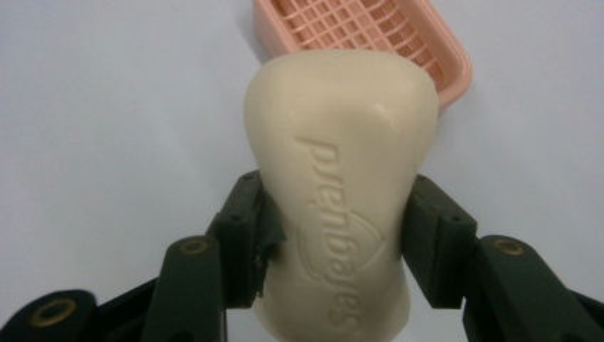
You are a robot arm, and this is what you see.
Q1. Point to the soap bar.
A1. x=342, y=177

